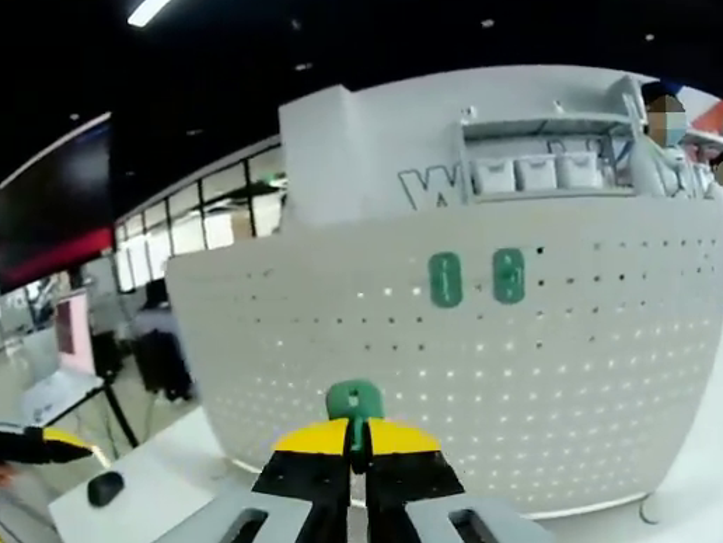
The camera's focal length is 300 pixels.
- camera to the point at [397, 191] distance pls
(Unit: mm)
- Estimated at 2708 millimetres.
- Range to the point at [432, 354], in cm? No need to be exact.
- Maybe 25 centimetres.
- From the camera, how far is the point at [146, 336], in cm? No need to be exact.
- It's roughly 207 centimetres from the lens.
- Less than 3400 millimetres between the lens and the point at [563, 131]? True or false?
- True
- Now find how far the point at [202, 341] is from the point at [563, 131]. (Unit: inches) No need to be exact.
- Looks like 110 inches.
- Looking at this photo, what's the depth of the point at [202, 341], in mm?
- Looks like 370 millimetres.
